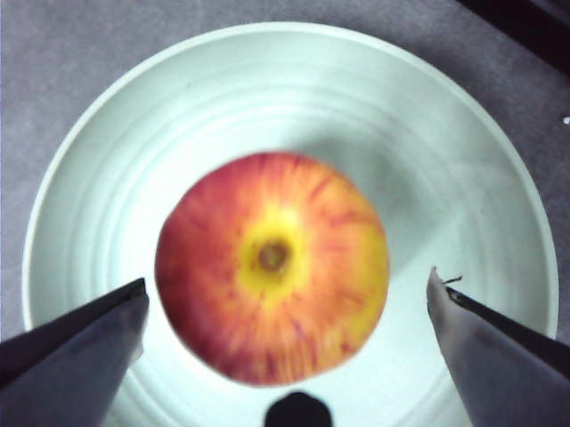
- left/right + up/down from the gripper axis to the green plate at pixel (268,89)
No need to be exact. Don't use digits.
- one centimetre to the left, six centimetres up
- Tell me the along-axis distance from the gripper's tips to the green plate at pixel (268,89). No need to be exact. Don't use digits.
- six centimetres
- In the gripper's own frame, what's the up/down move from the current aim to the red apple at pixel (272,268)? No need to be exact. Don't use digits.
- two centimetres up
